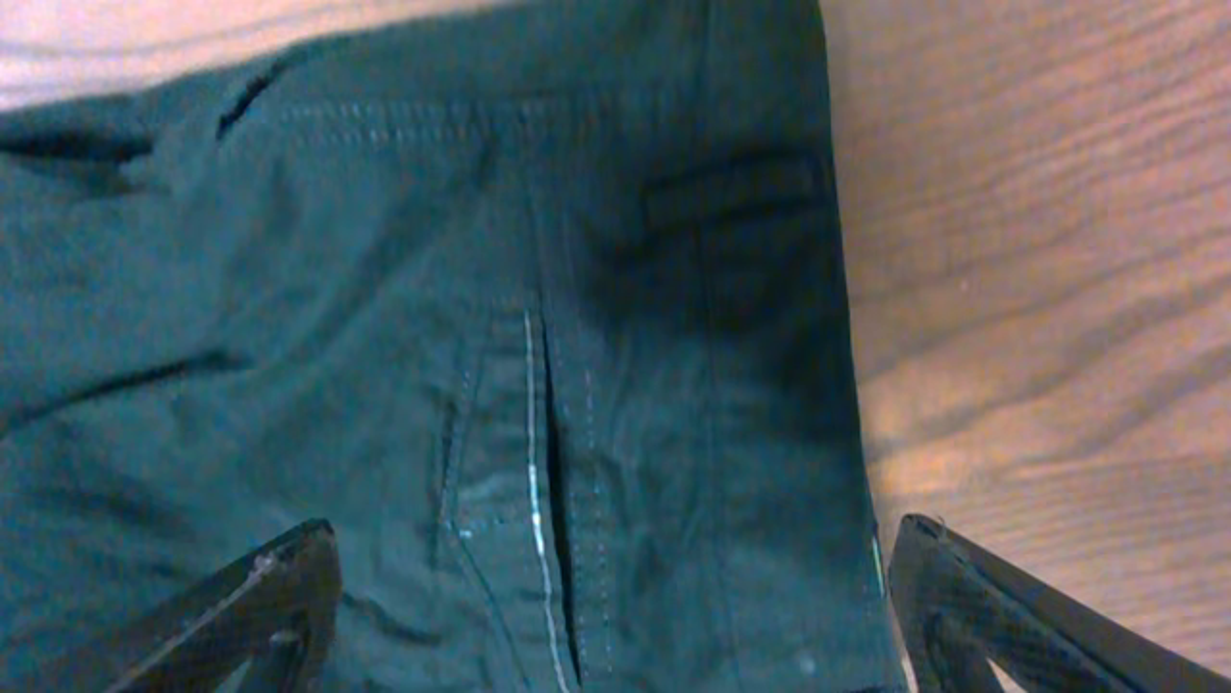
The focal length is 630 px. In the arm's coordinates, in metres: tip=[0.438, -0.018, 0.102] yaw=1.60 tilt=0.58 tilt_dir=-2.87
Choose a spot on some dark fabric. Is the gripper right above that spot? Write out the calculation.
Dark fabric: at (426, 289)
Where the gripper would land: (661, 499)
Gap right in the image ≈ -0.068 m
Gap up in the image ≈ 0.062 m
Image right, in the arm's axes = (cos(yaw), sin(yaw)) = (cos(1.60), sin(1.60)) = (-0.029, 1.000)
Image up, in the arm's axes = (-sin(yaw), cos(yaw)) = (-1.000, -0.029)
Move = gap right × image right + gap up × image up = -0.068 × (-0.029, 1.000) + 0.062 × (-1.000, -0.029) = (-0.060, -0.070) m
New position = tip + move = (0.438, -0.018) + (-0.060, -0.070) = (0.378, -0.088) m
Distance to move = √((-0.060)² + (-0.070)²) = 0.092 m
Lined up (within 0.02 m)? 0.092 ≥ 0.02, so no
